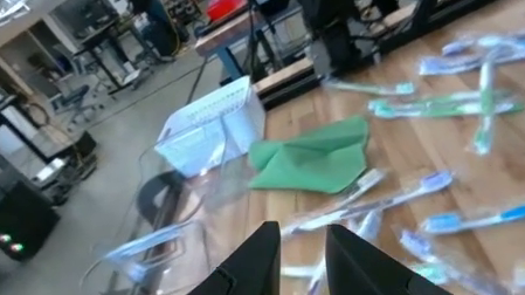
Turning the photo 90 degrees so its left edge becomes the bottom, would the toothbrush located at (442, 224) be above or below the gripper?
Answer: Above
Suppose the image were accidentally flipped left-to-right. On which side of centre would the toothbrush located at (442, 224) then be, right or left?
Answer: Left
